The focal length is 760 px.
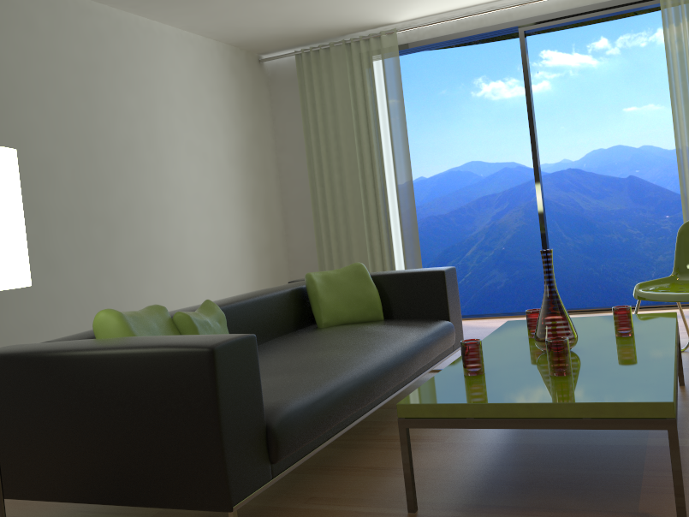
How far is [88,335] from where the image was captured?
2833 millimetres

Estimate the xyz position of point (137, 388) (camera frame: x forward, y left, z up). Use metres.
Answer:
(2.28, 0.62, -0.39)

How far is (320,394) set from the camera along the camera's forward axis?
273cm

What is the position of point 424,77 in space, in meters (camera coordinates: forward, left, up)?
(12.44, -1.33, 2.99)

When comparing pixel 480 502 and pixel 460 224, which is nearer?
pixel 480 502

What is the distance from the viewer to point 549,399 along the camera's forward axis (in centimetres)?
225

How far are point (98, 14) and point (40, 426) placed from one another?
11.7ft

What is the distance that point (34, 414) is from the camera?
245 centimetres

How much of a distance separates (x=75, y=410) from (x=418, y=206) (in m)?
10.4

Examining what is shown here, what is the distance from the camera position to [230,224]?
6.45 meters

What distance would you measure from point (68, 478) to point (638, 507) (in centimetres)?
175

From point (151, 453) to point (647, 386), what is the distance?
4.87 ft

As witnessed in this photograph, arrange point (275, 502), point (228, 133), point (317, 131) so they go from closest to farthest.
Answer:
point (275, 502), point (228, 133), point (317, 131)

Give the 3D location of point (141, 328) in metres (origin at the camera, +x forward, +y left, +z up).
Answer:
(2.77, 0.74, -0.25)

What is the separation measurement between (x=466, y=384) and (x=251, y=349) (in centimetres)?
74

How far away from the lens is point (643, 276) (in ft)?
38.9

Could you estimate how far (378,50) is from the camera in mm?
6660

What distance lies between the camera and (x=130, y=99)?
5390 mm

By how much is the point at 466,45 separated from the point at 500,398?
10912 mm

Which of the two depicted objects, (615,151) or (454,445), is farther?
(615,151)

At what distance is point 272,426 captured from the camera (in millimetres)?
2412

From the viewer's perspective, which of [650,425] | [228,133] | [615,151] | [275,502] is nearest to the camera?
[650,425]

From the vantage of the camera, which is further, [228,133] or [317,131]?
[317,131]
